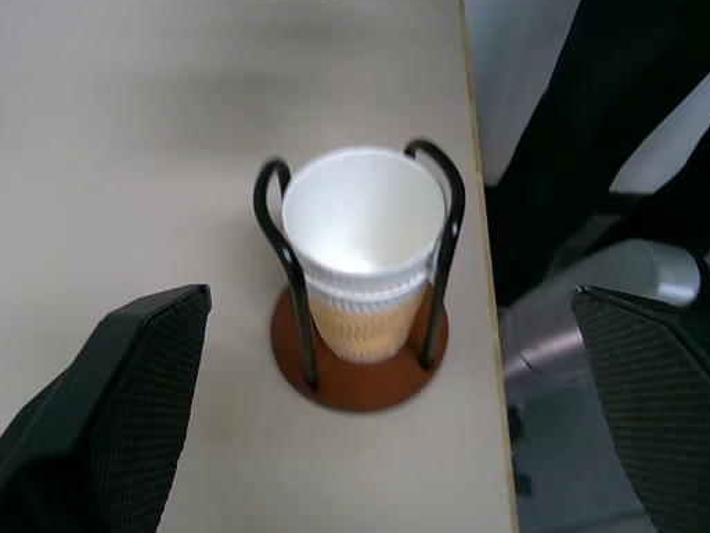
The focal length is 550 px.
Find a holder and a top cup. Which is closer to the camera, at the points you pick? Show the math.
Holder: at (330, 381), depth: about 30.5 cm
Top cup: at (364, 208), depth: about 24.8 cm
Compare the depths: 24.8 < 30.5
Closer to the camera: top cup
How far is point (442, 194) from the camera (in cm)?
22.8
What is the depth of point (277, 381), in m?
0.314
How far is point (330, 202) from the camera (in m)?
0.247
